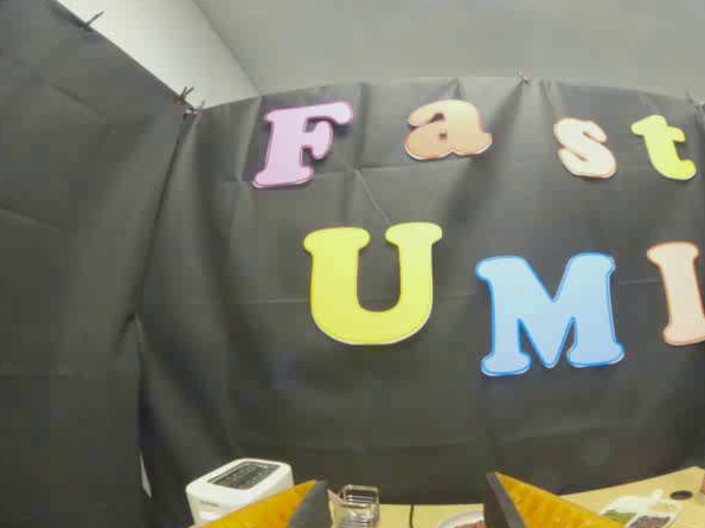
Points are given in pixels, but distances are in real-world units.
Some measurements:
1. Determine the distance from pixel x=133, y=419 to pixel x=489, y=40.
275.8cm
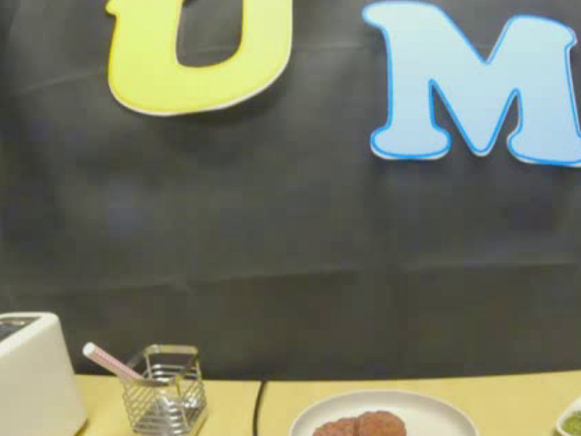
2. Determine the distance from pixel x=157, y=108 to pixel x=443, y=164.
45.8cm
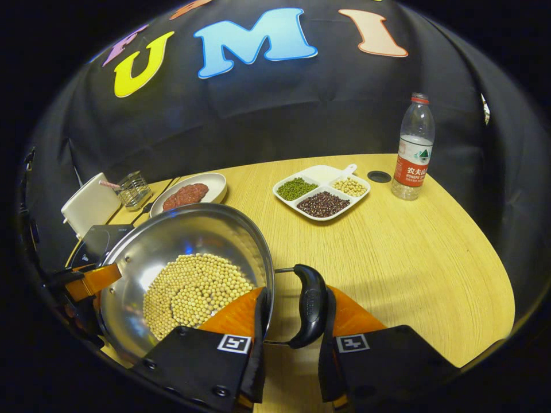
3. Determine the distance from pixel x=162, y=171 to the divided white dish at x=322, y=197.
63.6cm
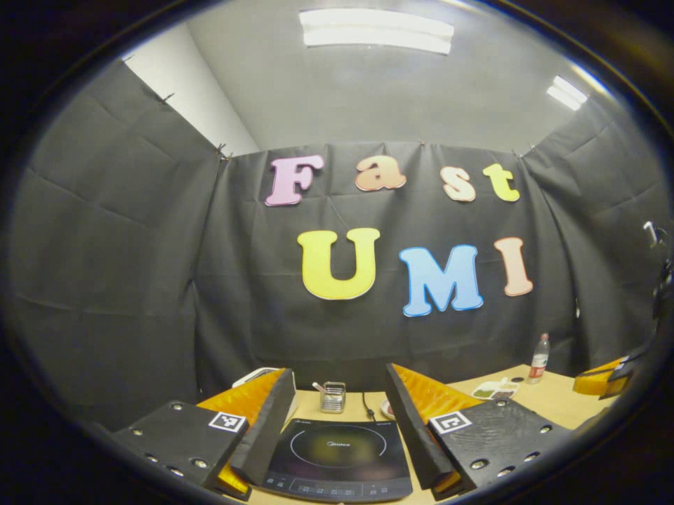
4. Determine the distance from pixel x=330, y=376 to pixel x=286, y=322.
31.7cm
